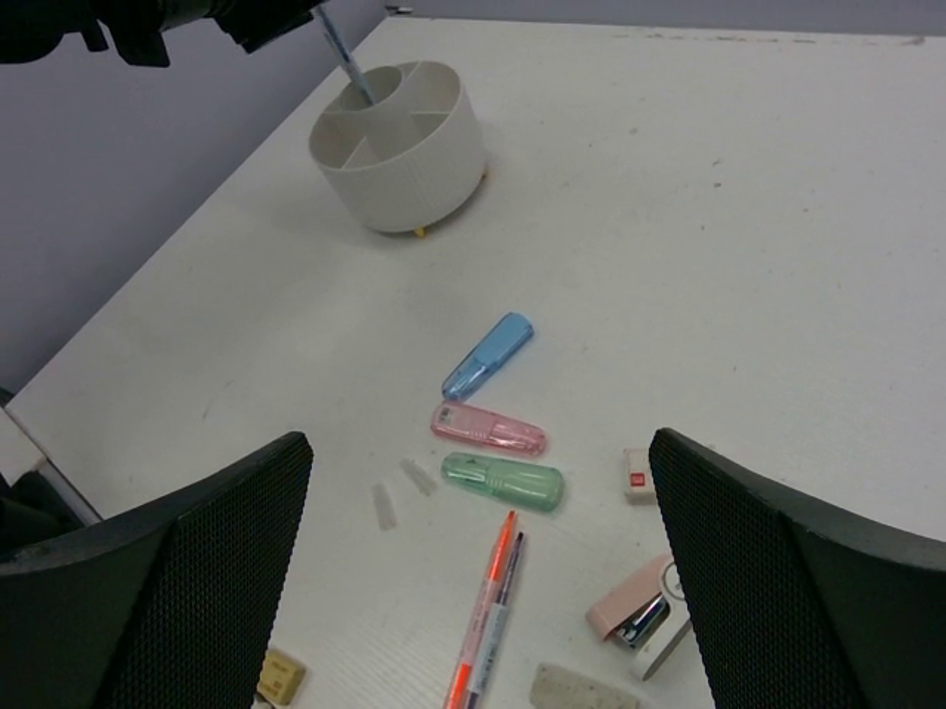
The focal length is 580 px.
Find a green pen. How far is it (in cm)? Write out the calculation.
Position in the image: (510, 480)
Opposite edges: (498, 499), (507, 460)
Size in pixels = sqrt((507 - 498)^2 + (499 - 460)^2) = 40 px
True size: about 2.6 cm
Depth = focal length * true size / size in pixels = 580 * 2.6 / 40 = 37.7 cm
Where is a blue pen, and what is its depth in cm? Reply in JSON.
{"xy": [500, 609], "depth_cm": 34.1}
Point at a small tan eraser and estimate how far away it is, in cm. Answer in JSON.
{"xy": [281, 675], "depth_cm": 35.5}
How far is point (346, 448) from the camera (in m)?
0.45
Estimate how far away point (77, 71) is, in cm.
61.2
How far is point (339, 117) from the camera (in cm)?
53.5
